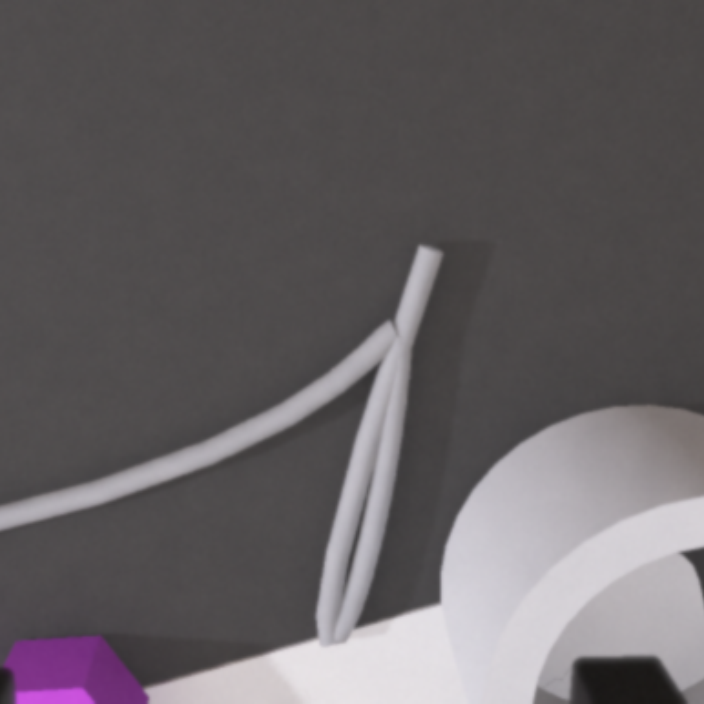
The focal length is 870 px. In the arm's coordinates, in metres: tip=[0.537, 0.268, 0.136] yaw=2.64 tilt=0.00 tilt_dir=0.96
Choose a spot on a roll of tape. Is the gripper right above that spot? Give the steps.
Roll of tape: at (648, 507)
Spot straight below the gripper: (293, 367)
Offset right in the picture ≈ 0.069 m
Offset up in the picture ≈ -0.014 m
Picture right, in the arm's axes = (cos(yaw), sin(yaw)) = (cos(2.64), sin(2.64)) = (-0.877, 0.481)
Picture up, in the arm's axes = (-sin(yaw), cos(yaw)) = (-0.481, -0.877)
Move = offset right × picture right + offset up × picture up = 0.069 × (-0.877, 0.481) + (-0.014) × (-0.481, -0.877) = (-0.054, 0.045) m
Target = tip + move = (0.537, 0.268) + (-0.054, 0.045) = (0.483, 0.313) m
Length of the move = √((-0.054)² + 0.045²) = 0.070 m
Lined up (within 0.02 m)? 0.070 ≥ 0.02, so no
